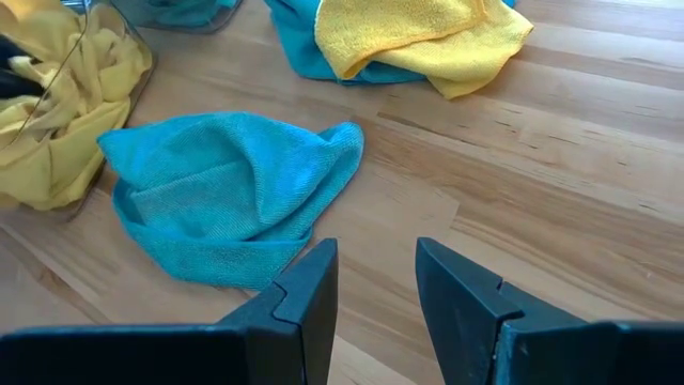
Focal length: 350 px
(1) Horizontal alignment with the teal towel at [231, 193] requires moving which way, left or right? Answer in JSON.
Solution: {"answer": "left"}
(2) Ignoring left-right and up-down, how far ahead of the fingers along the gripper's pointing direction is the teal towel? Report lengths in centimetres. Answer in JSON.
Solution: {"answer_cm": 18.2}
